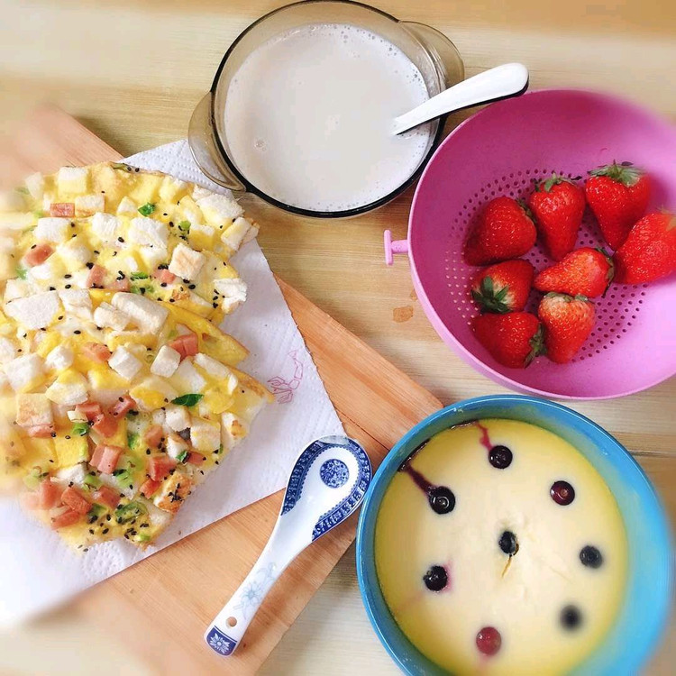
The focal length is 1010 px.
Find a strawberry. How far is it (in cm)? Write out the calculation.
Position in the image: (617, 199)
Opposite edges: (613, 249), (622, 162)
Apparent span = √((622 - 613)² + (249 - 162)²) = 87 px
True span ≈ 4.9 cm
Distance = focal length × true span / apparent span = 1010 × 4.9 / 87 = 56.9 cm
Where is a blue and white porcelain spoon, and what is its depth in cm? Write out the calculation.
Position in the image: (296, 526)
Opposite edges: (214, 649), (356, 442)
Apparent span = √((356 - 214)² + (649 - 442)²) = 251 px
True span ≈ 14.0 cm
Distance = focal length × true span / apparent span = 1010 × 14.0 / 251 = 56.3 cm
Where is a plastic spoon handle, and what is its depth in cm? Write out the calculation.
Position in the image: (469, 94)
Opposite edges: (393, 128), (526, 70)
Apparent span = √((526 - 393)² + (128 - 70)²) = 145 px
True span ≈ 7.9 cm
Distance = focal length × true span / apparent span = 1010 × 7.9 / 145 = 55.0 cm
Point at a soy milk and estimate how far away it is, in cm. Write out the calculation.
Position in the image: (325, 117)
Opposite edges: (224, 121), (426, 126)
Apparent span = √((426 - 224)² + (126 - 121)²) = 202 px
True span ≈ 11.6 cm
Distance = focal length × true span / apparent span = 1010 × 11.6 / 202 = 58.0 cm
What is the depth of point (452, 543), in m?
0.540
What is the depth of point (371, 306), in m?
0.599
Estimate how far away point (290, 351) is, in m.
0.590
